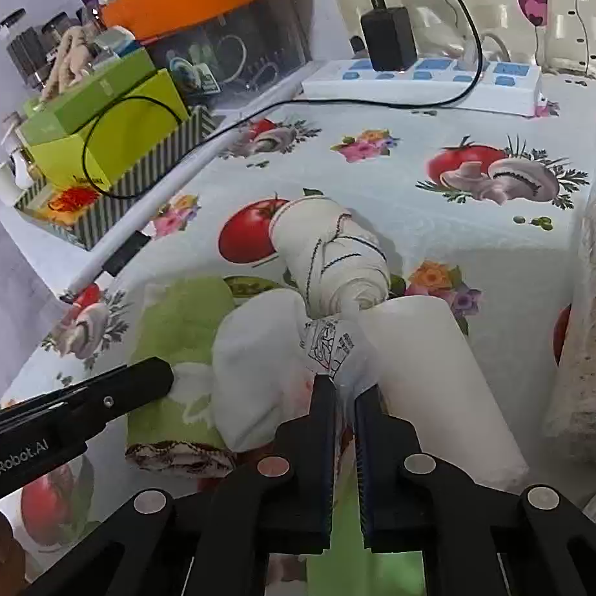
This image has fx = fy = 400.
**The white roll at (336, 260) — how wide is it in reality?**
Side to side, the width of the white roll at (336, 260) is about 1.8 inches.

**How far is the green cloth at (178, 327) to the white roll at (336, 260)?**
The green cloth at (178, 327) and the white roll at (336, 260) sit about 3.7 inches from each other.

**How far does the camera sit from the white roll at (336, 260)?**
The camera sees the white roll at (336, 260) at a depth of 7.3 inches.

